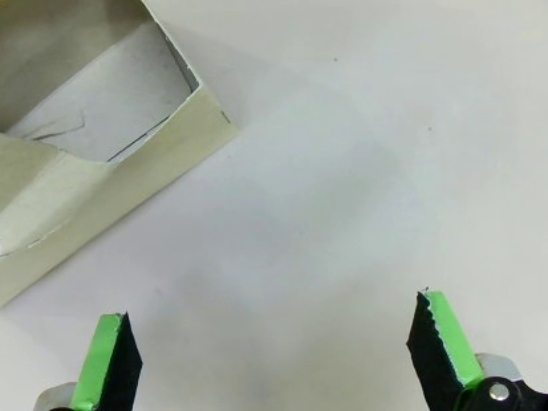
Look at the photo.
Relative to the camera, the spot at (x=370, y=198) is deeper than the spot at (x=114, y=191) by 3cm.
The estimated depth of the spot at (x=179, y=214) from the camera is 24cm.
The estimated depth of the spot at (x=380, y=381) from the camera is 23cm.
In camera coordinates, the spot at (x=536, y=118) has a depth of 23cm.
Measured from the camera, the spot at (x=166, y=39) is 24cm away.
